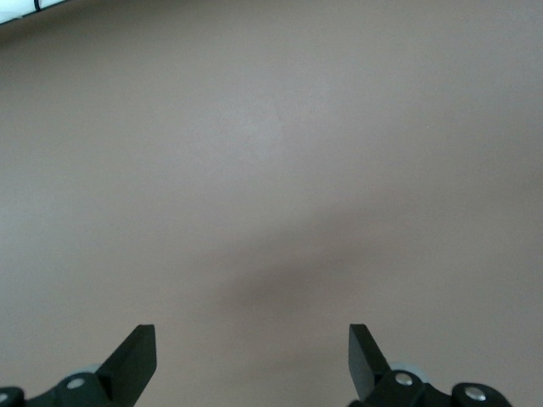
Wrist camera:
<question>pixel (363, 379) vs pixel (411, 64), which is further away</question>
<answer>Pixel (411, 64).</answer>
<question>Kindly provide the distance between pixel (360, 131) and pixel (363, 379). A rough figure will do.</question>
<answer>Approx. 429 mm.</answer>
<question>So how far away from us is pixel (299, 376) in this picture? A rough figure will do.</question>
<answer>Approx. 563 mm.</answer>
<question>How far into the scene is pixel (473, 144), counting from the camera? A rough figure will do.</question>
<answer>Approx. 499 mm.</answer>
<question>300 mm — is pixel (29, 122) closer than that to the camera? Reply YES or NO.</question>
<answer>NO.</answer>
<question>What's the distance from my viewpoint to pixel (344, 381)? A rough figure will do.</question>
<answer>Approx. 560 mm.</answer>
